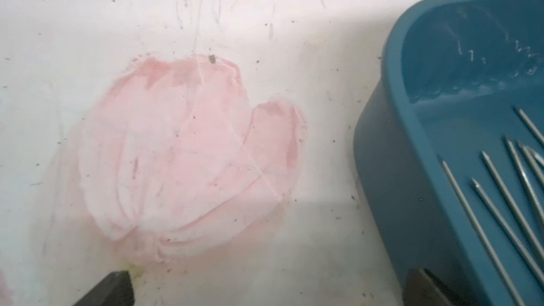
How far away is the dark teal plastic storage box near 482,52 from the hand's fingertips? The fingertips are 6 inches from the dark teal plastic storage box near 482,52.
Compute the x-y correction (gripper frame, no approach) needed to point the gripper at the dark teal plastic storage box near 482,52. Aligning the claw with the dark teal plastic storage box near 482,52 in the tool frame takes 4 inches to the right and 2 inches up.
